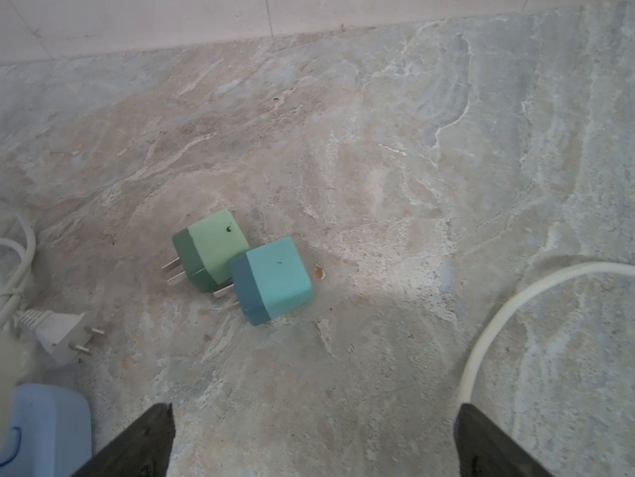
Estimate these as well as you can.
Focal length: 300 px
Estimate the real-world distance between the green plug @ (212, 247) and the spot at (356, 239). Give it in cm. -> 10cm
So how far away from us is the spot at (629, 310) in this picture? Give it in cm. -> 19cm
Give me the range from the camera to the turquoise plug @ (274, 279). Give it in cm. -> 18cm
